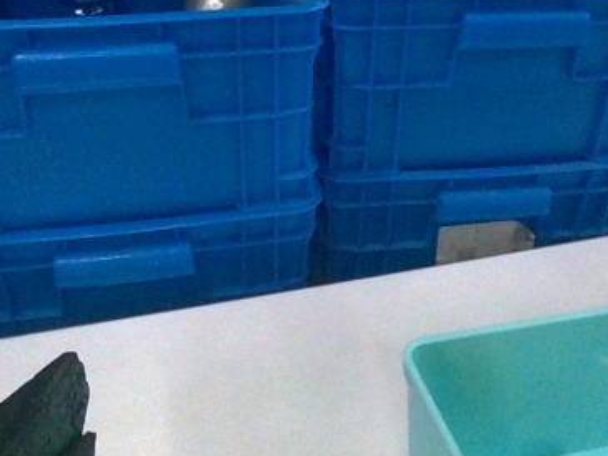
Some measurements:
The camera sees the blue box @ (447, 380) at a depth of 13.3in.
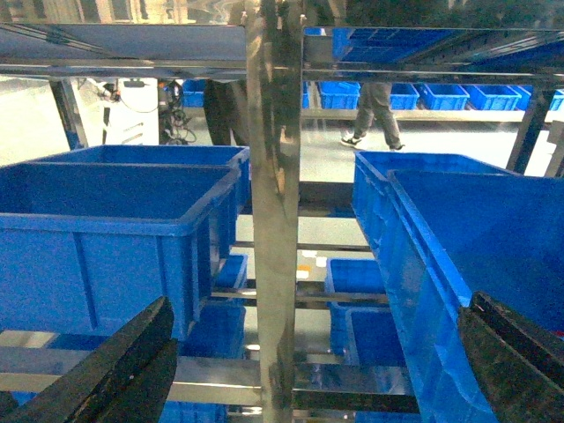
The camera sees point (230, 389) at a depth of 16.6in.
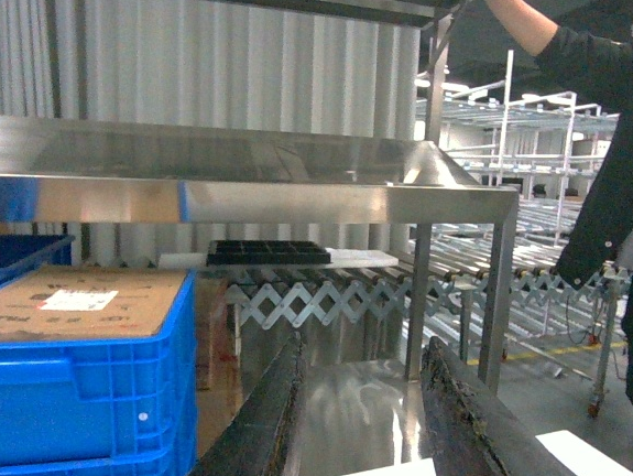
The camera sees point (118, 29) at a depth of 77.2in.
